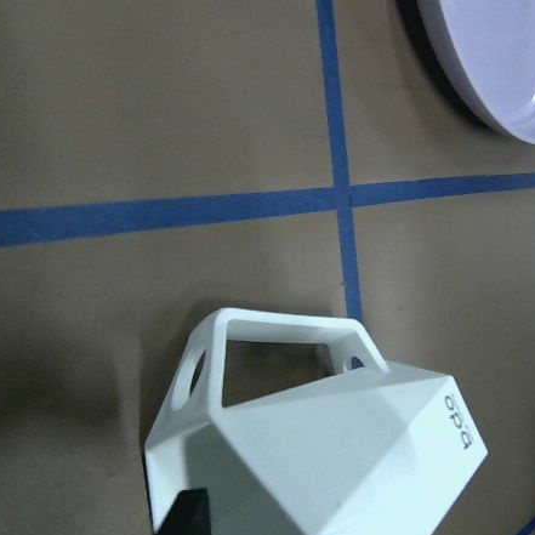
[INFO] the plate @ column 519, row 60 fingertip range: 288 millimetres.
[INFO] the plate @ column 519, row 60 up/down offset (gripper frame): 180 millimetres up.
